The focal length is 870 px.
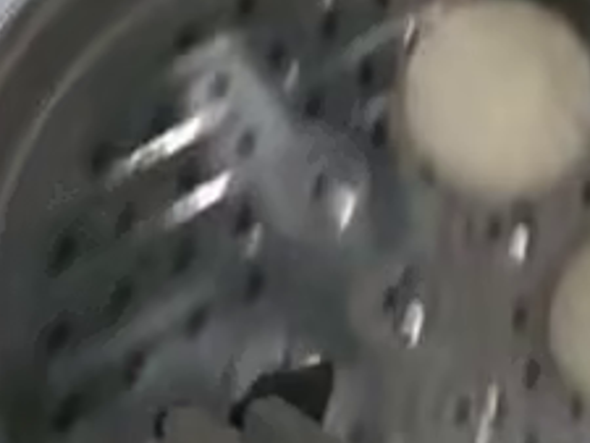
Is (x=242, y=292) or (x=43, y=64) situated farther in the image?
(x=242, y=292)

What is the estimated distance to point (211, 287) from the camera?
0.324 m

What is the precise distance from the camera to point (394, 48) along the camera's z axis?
1.107 ft

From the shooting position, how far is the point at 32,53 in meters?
0.266

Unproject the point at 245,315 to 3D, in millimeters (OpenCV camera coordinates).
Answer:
(-16, 33, 324)

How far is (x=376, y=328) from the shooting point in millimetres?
329

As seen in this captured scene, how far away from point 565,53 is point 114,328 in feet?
0.605

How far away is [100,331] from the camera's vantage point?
1.045 ft

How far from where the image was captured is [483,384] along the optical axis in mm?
331

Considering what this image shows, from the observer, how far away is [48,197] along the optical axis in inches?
12.53

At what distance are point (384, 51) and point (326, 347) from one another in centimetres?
11.5

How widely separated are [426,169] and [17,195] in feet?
0.469

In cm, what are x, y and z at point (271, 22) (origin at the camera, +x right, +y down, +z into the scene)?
(-0.8, -7.5, 33.3)

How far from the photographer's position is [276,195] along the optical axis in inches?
12.94

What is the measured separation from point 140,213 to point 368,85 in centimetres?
9.6

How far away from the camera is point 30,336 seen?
12.37 inches

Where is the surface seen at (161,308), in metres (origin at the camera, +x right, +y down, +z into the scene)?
(-0.044, 0.030, 0.321)

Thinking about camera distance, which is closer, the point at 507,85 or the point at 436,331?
the point at 507,85

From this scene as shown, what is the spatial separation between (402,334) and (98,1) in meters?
0.157

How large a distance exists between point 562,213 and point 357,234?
83 millimetres
